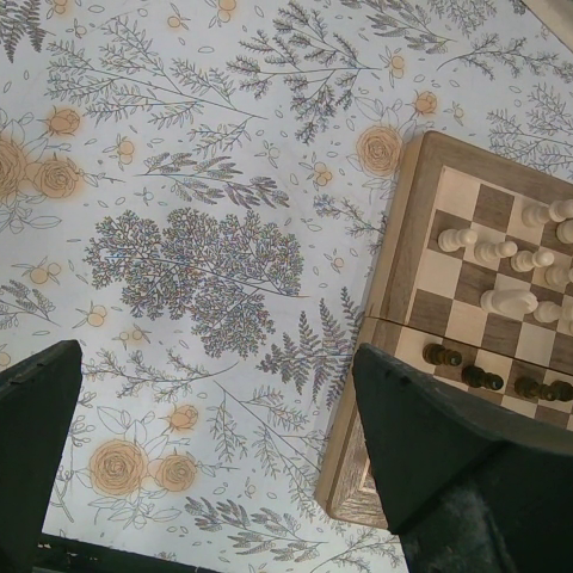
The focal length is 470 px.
> If someone blew on the floral cloth at pixel (153, 182) from the side facing away from the middle of the photo, which way would it drift in the image, right or left? Answer in JSON.
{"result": "right"}
> Suppose the dark brown pawn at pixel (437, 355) gets nudged to the left in the picture; would it end up more centred? Answer in JSON.
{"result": "yes"}
